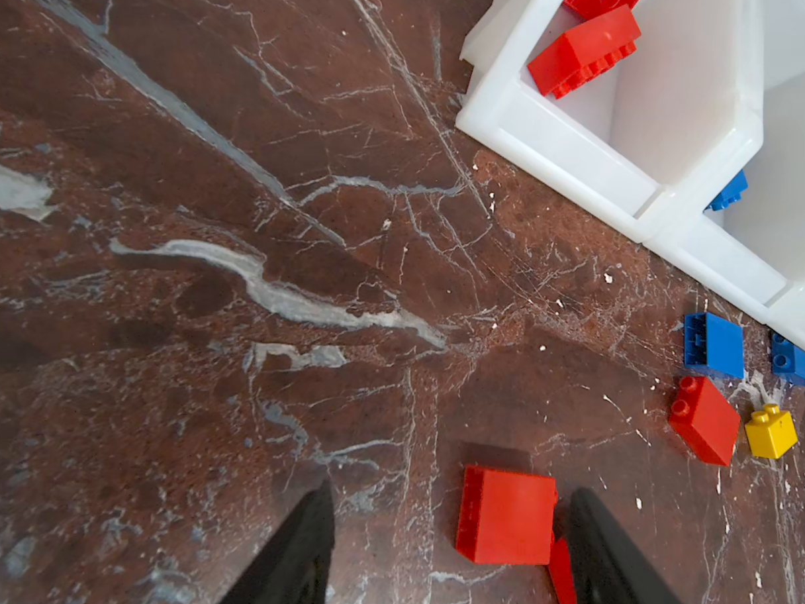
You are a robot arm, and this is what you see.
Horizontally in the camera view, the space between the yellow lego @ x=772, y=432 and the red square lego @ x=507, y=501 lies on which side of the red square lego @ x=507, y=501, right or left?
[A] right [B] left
A
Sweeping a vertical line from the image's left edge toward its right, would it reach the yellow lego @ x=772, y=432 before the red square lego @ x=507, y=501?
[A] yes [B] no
B
